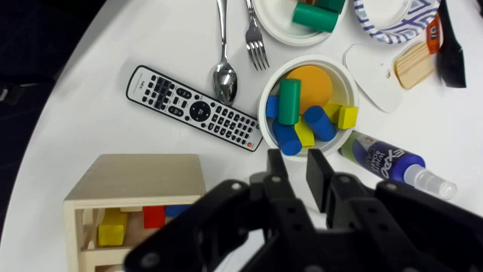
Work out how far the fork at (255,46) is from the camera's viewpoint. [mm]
About 407 millimetres
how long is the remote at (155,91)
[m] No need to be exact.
About 0.21 metres
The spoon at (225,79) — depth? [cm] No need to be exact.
About 39 centimetres
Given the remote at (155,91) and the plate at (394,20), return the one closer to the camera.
The remote
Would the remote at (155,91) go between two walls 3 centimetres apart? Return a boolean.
False
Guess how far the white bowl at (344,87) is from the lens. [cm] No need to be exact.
About 40 centimetres
